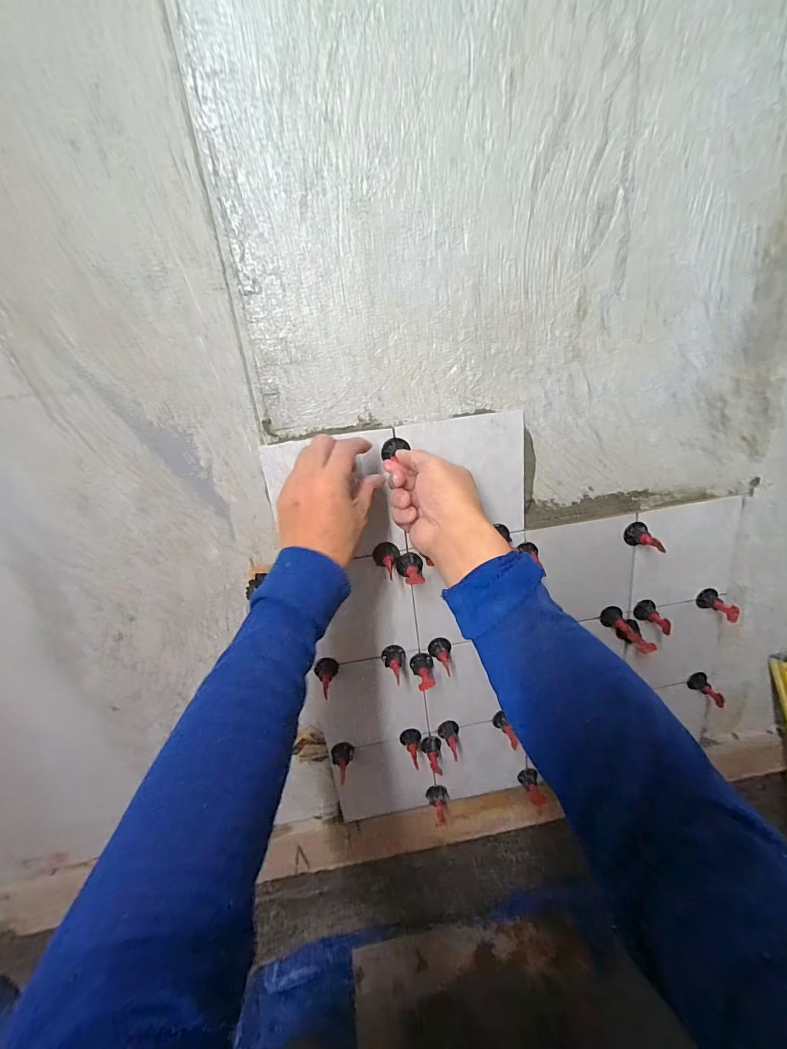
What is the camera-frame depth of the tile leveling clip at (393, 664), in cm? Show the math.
Edges: (398, 644), (398, 685)
True size across the view ≈ 5.1 cm
Size in pixels = 685 - 644 = 41 px
Focal length ≈ 420 px
Distance from the camera = focal length × true size / size in pixels = 420 × 5.1 / 41 = 52.2 cm
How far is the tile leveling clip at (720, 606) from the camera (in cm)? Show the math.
Edges: (697, 595), (740, 615)
True size across the view ≈ 6.5 cm
Size in pixels = √((740 - 697)² + (615 - 595)²) = 47 px
Distance from the camera = focal length × true size / size in pixels = 420 × 6.5 / 47 = 58.1 cm
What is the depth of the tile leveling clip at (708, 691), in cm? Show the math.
Edges: (687, 679), (725, 703)
True size across the view ≈ 6.8 cm
Size in pixels = √((725 - 687)² + (703 - 679)²) = 45 px
Distance from the camera = focal length × true size / size in pixels = 420 × 6.8 / 45 = 63.5 cm
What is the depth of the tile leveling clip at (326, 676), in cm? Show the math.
Edges: (338, 662), (324, 698)
True size across the view ≈ 4.9 cm
Size in pixels = √((338 - 324)² + (698 - 662)²) = 39 px
Distance from the camera = focal length × true size / size in pixels = 420 × 4.9 / 39 = 52.8 cm
